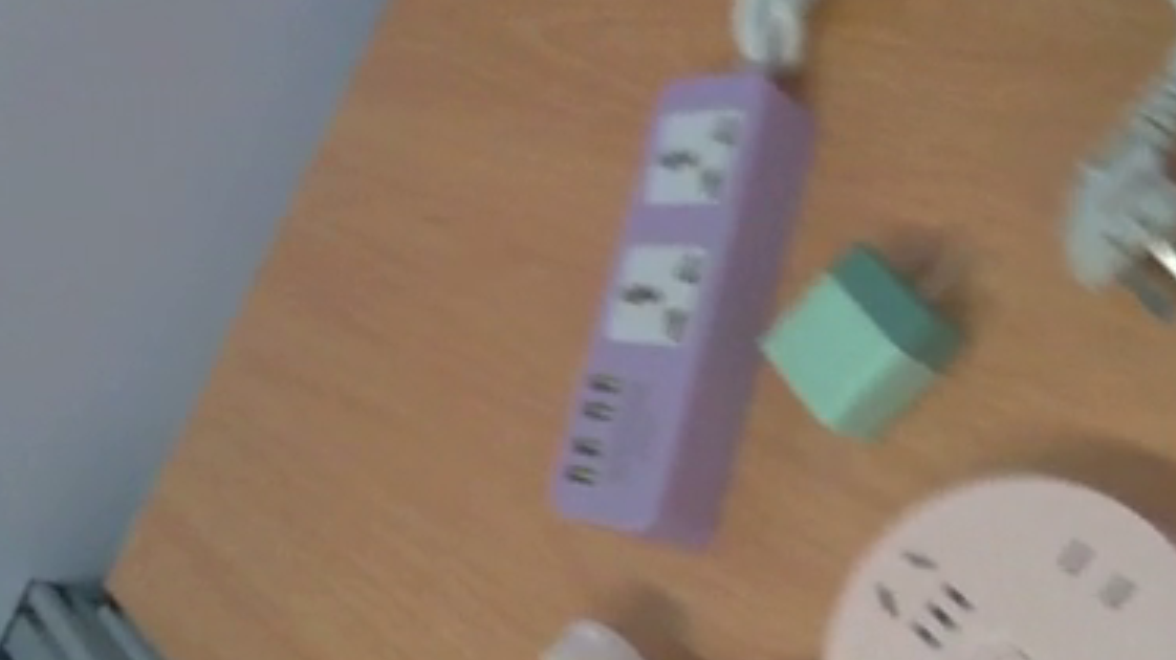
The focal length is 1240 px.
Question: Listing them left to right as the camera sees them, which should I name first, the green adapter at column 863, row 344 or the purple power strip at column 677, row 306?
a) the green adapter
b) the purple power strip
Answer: b)

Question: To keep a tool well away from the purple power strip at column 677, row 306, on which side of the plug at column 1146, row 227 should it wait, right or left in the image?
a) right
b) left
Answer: a)

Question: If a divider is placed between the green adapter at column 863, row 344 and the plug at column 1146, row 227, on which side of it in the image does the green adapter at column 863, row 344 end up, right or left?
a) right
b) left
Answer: b)

